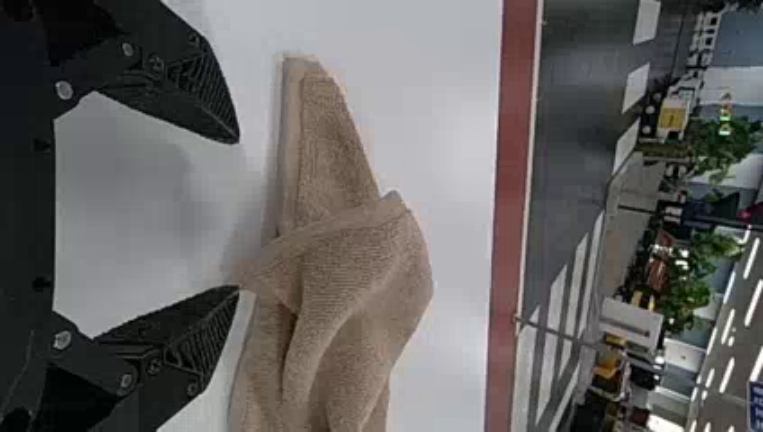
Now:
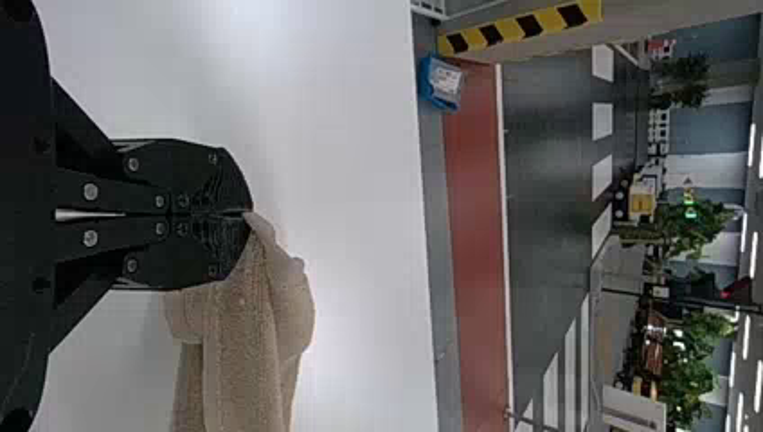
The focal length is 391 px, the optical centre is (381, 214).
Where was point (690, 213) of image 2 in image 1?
[724, 130]
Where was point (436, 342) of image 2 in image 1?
hidden
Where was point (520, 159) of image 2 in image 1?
[556, 58]
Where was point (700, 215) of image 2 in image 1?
[734, 133]
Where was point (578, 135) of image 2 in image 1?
[617, 37]
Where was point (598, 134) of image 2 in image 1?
[639, 36]
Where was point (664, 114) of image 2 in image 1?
[715, 18]
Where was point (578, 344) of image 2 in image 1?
[587, 258]
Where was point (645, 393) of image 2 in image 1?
[643, 305]
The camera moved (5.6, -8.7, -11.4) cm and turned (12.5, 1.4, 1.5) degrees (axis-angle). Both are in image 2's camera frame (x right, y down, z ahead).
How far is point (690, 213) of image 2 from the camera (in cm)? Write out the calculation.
Match in image 1: (724, 130)
Lens distortion: small
Without the rotation = (724, 130) rotated by (-12.5, -1.4, -1.5) degrees = (698, 209)
Parallax in x = 698 - 690 = 8 px, too small to triangulate
Estimated depth ~ 752.0 cm
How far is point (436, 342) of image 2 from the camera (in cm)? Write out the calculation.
Match in image 1: hidden, so can't triangulate
Estimated depth ~ 227.8 cm
